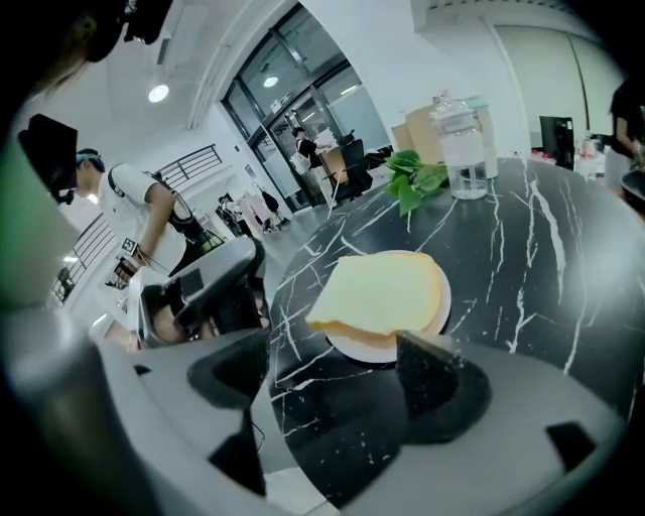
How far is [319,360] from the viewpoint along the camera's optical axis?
153mm

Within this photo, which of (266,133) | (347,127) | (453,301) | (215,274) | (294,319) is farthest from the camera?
(266,133)

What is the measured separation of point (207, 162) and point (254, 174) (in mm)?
1631

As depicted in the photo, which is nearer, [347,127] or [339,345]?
[339,345]

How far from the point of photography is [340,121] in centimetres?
248.3

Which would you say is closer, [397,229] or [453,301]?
[453,301]

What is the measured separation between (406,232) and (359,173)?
6.229 feet

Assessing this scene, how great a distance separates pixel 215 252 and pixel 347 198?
85.62 inches

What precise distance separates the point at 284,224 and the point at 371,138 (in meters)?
3.06

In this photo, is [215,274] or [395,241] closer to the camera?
[215,274]

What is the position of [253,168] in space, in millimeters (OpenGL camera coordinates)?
(-2046, 2449, -3638)

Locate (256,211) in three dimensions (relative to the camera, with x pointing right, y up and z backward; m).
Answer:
(-1.861, 1.213, -3.704)

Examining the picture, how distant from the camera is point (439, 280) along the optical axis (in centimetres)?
13.7

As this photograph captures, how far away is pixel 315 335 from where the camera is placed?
7.24 inches

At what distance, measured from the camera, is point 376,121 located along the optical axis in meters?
2.20

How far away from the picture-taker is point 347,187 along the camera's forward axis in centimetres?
205.9

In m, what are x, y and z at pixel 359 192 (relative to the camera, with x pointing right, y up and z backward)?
(0.452, 0.922, -2.069)

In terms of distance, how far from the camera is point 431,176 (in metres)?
0.27

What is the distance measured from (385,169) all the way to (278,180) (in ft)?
10.12

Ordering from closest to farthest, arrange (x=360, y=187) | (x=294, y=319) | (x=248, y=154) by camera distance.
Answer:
(x=294, y=319) → (x=360, y=187) → (x=248, y=154)

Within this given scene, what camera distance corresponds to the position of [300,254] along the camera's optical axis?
1.342 feet

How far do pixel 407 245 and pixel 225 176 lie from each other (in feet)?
17.70

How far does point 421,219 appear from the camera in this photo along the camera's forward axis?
25.7 centimetres
